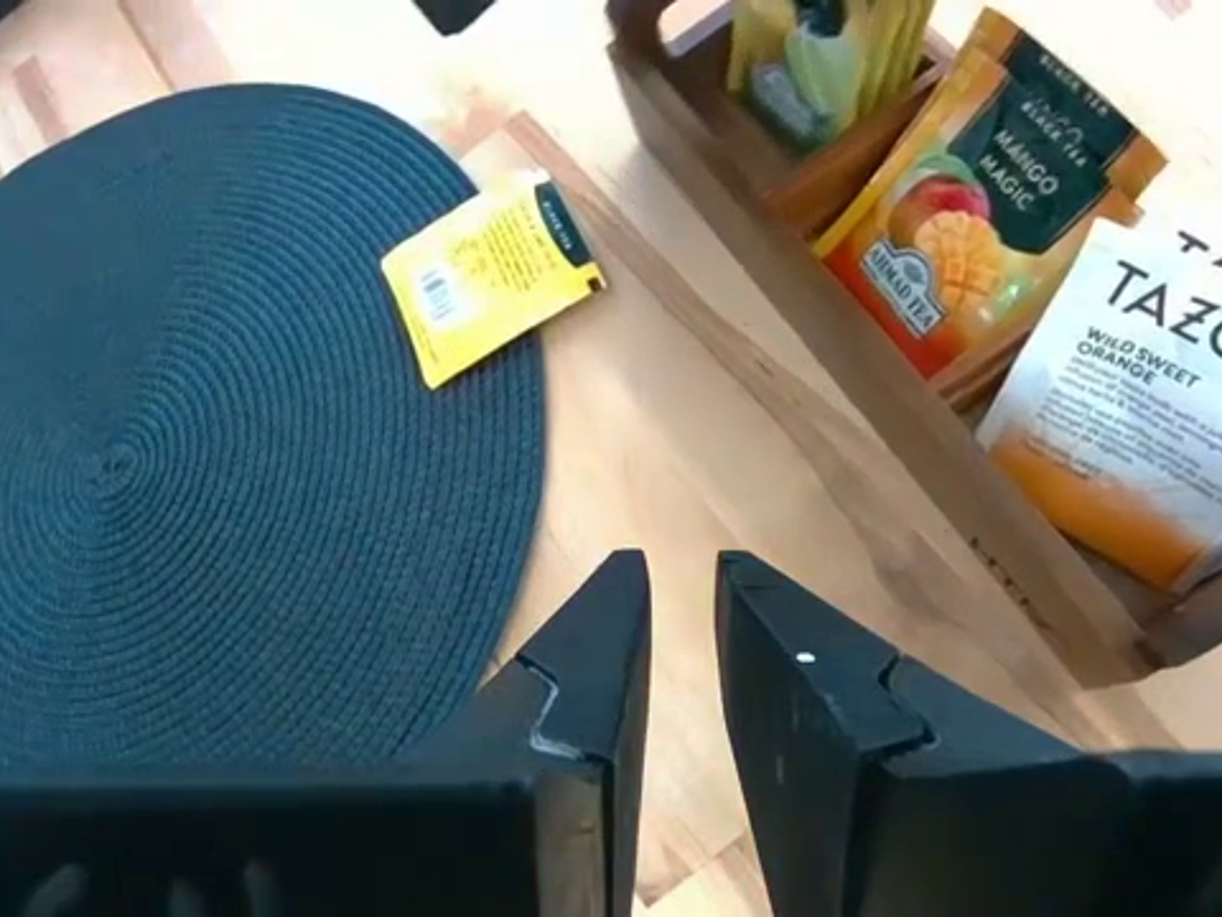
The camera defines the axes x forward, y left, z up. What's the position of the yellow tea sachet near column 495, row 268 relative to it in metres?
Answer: (0.309, 0.045, 0.069)
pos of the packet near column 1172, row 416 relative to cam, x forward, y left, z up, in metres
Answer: (0.194, -0.132, 0.009)
